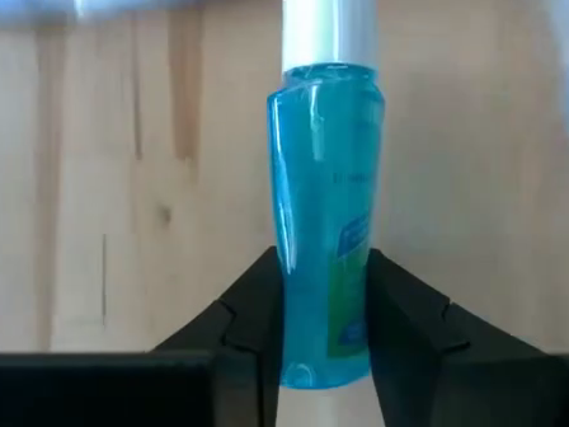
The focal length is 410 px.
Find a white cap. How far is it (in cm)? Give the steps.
Pixel: (328, 1)
Edges: (283, 23), (375, 23)
Size in pixels = 375 - 283 = 92 px
Physical size ~ 2.0 cm
Distance from the camera = focal length * physical size / size in pixels = 410 * 2.0 / 92 = 8.9 cm
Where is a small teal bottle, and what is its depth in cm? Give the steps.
Pixel: (325, 108)
Edges: (272, 181), (375, 181)
Size in pixels = 375 - 272 = 103 px
Physical size ~ 2.2 cm
Distance from the camera = focal length * physical size / size in pixels = 410 * 2.2 / 103 = 8.8 cm
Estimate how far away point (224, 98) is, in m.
0.130
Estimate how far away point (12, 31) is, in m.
0.133
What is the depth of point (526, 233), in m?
0.125
